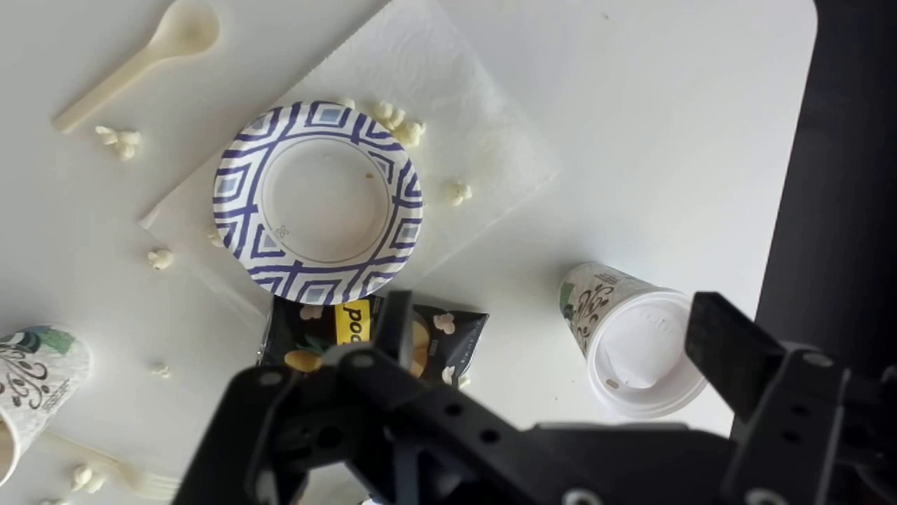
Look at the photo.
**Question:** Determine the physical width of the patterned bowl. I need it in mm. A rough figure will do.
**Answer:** The patterned bowl has a width of 146 millimeters.

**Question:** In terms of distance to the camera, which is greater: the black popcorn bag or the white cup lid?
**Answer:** From the camera's viewpoint, the farther of the black popcorn bag and the white cup lid is the black popcorn bag.

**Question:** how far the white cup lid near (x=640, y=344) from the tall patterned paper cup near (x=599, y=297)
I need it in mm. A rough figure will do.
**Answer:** The vector from the white cup lid to the tall patterned paper cup has a length of 42 millimeters.

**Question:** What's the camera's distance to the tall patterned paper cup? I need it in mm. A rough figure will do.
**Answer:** The z-distance from the camera to the tall patterned paper cup is 372 millimeters.

